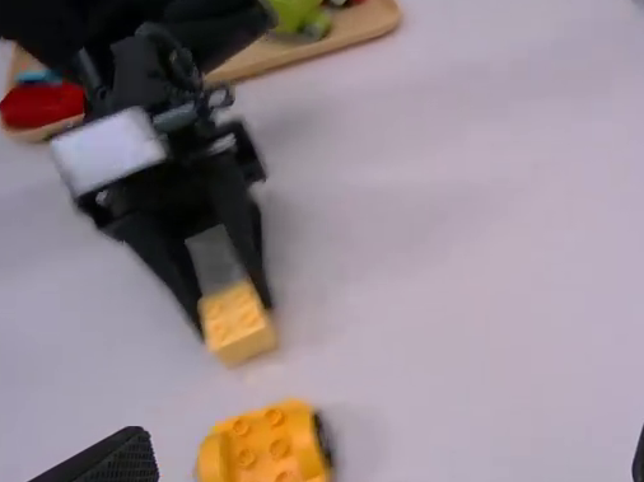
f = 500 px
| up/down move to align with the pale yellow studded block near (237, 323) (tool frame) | 7.3 centimetres down. |
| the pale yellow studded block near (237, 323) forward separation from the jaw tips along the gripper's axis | 16.2 centimetres. |
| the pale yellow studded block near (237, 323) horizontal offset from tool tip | 8.5 centimetres left. |
